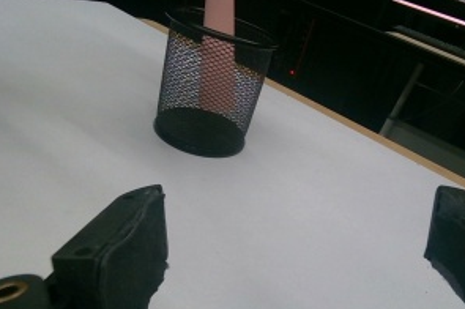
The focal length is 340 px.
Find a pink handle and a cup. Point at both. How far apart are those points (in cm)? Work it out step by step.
Pink handle: at (218, 63), depth ≈ 24.7 cm
Cup: at (205, 93), depth ≈ 25.9 cm
Gap in the image plane ≈ 2.2 cm
Depth gap = 25.9 − 24.7 = 1.2 cm
Distance = √(gap in the image plane² + depth gap²) = √(2.2² + 1.2²) = 2.5 cm
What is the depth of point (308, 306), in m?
0.189
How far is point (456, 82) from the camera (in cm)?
152.2
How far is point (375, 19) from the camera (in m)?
1.438
